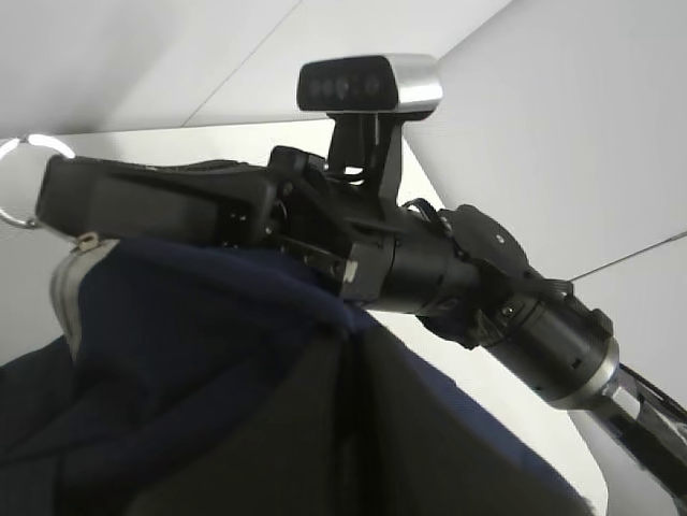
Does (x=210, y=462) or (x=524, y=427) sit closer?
(x=210, y=462)

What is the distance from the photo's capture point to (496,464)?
0.067 meters

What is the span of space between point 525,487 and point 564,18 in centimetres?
74.8

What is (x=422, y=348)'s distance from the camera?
57.2 cm

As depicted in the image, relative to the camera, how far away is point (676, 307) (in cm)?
65.5

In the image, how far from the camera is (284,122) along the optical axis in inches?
24.31

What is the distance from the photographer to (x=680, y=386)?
0.659 meters

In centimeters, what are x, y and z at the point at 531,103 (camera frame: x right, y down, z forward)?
(25.7, -18.6, 72.5)

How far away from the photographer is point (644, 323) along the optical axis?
675 mm

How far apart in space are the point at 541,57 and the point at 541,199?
18.8 centimetres

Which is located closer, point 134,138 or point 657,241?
point 134,138

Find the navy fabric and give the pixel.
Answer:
(216, 356)

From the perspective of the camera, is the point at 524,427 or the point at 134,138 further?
the point at 524,427

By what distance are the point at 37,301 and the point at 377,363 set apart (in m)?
0.291

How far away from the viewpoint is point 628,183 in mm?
671

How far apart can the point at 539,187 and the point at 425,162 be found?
0.565 feet

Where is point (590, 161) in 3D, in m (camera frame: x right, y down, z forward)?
(0.322, -0.102, 0.692)

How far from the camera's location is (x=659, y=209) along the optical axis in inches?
25.85
